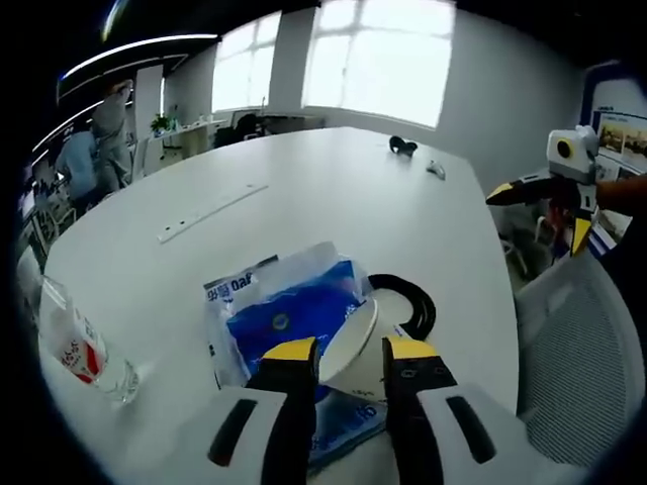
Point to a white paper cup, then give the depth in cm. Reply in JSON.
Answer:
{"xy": [354, 350], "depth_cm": 12.8}

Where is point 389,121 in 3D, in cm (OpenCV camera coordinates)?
(48.1, -136.4, 197.5)

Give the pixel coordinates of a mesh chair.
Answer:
(576, 364)

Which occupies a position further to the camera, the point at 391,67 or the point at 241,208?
the point at 391,67

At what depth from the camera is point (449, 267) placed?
31.9cm

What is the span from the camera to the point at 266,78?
2293 millimetres

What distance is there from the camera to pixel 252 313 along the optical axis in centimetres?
15.4

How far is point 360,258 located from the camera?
311 mm

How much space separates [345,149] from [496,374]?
3.126 feet

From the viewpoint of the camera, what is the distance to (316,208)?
413 millimetres

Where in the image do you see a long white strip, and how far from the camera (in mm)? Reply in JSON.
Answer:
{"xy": [213, 210], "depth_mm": 369}

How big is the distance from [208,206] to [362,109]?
2309mm

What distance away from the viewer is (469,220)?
47.7 cm

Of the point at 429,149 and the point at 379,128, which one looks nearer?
the point at 429,149

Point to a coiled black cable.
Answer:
(409,303)

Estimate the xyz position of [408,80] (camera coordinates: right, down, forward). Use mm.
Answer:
(667, -1756, 1645)

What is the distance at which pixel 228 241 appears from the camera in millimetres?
303

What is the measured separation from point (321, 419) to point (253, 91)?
3813mm

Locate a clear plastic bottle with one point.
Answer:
[80, 350]

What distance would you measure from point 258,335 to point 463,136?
2.31 meters

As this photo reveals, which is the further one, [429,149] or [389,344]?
[429,149]

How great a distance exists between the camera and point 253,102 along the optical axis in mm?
2594
